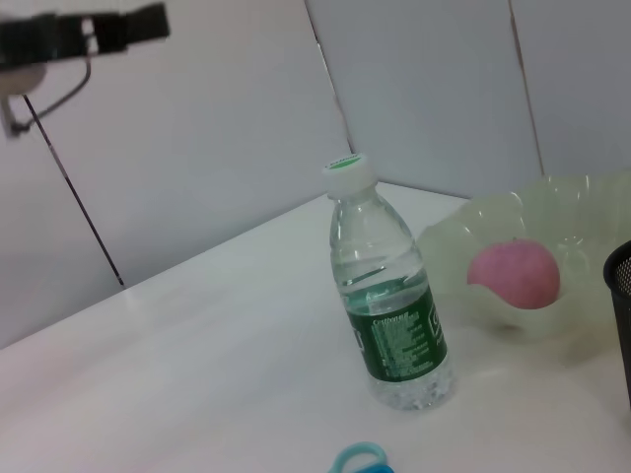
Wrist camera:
**Question:** Estimate depth: the bottle. Give it in millimetres. A rough figure will do. Digits only.
**Answer:** 381

**Question:** distance camera point (588, 398)
Give it in millimetres. A rough figure will do. Digits only.
**Answer:** 376

